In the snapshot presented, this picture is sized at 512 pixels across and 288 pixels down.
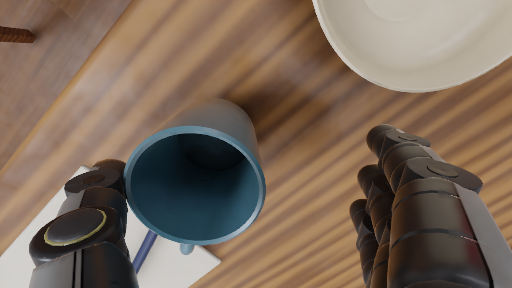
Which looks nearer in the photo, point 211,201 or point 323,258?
point 211,201

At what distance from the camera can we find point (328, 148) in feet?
0.748

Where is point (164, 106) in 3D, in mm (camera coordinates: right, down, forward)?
(-85, -35, 203)

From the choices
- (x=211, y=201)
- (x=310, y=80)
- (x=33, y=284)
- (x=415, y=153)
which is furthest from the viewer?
(x=310, y=80)

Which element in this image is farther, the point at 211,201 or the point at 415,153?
the point at 211,201

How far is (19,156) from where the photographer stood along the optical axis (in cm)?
21.5

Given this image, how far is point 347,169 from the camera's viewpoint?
0.782ft

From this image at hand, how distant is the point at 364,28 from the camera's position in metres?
0.176

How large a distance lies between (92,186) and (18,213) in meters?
0.218

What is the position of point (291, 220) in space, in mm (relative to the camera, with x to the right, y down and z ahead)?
(42, 91, 261)

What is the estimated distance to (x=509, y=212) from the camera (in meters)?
0.273

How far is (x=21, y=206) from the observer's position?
0.774 ft

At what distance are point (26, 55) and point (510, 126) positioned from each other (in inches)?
51.37

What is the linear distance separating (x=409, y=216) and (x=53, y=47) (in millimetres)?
1157

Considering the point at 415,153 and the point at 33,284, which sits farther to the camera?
the point at 415,153

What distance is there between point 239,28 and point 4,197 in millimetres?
296

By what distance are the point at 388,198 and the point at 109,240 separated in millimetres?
134

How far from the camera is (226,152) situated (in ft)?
0.713

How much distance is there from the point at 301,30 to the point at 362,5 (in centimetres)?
4.9

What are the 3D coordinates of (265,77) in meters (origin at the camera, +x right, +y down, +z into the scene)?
(0.009, -0.060, 0.198)

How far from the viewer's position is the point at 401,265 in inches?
2.03

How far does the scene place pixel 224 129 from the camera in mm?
122

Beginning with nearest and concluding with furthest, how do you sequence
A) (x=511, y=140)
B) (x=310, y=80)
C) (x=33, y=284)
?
(x=33, y=284) → (x=310, y=80) → (x=511, y=140)
